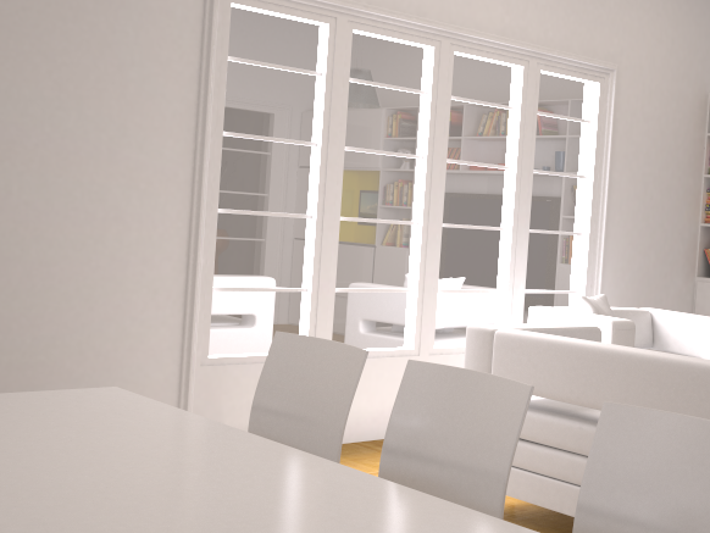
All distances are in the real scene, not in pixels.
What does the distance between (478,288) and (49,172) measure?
2957mm

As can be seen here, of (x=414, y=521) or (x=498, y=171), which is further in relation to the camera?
(x=498, y=171)

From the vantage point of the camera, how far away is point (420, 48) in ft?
21.3

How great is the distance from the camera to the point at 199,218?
5553 mm

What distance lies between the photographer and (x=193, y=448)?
8.96ft

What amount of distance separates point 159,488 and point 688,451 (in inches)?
45.3

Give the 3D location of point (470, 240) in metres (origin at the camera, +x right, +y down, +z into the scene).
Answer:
(0.74, -0.16, 6.89)

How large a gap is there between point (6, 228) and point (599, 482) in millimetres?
3355

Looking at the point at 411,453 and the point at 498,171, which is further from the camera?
the point at 498,171

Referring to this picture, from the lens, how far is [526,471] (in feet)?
15.5

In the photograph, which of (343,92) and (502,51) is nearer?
(343,92)

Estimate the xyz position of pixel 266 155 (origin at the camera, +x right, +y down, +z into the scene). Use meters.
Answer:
(-0.47, -0.60, 5.88)

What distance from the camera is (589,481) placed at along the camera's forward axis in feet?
8.18

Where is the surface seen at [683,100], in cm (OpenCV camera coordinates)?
(253, -128, 815)

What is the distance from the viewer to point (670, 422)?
2421 mm

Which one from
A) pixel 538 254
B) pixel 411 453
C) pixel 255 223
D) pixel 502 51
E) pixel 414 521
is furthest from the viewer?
pixel 538 254

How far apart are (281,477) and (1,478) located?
590mm

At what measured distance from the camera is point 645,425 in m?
2.46

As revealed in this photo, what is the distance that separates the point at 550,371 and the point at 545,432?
27 cm

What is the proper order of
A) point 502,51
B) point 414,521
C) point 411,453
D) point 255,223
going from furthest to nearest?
point 502,51 → point 255,223 → point 411,453 → point 414,521

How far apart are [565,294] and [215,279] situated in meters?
2.83

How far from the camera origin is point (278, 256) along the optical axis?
5977mm

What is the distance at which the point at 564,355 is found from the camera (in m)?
4.55
